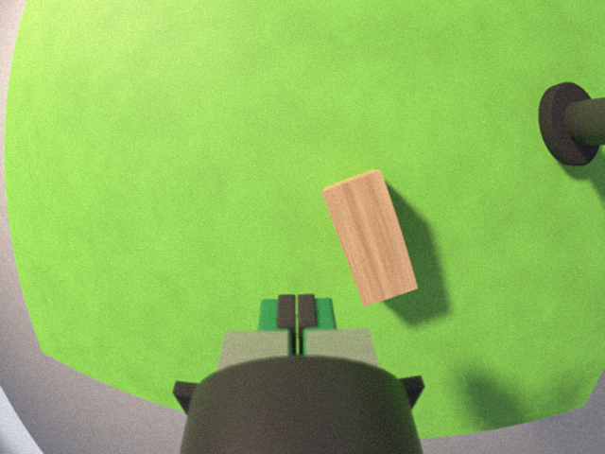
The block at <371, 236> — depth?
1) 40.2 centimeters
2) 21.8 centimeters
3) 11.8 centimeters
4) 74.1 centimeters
2

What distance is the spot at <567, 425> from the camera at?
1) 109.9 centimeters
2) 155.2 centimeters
1

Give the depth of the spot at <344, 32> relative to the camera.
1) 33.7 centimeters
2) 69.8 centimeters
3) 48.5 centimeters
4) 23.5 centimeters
4

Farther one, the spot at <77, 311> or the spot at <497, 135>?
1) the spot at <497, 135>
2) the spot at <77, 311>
2

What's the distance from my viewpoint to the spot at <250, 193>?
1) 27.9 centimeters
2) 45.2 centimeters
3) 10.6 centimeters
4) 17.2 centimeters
1

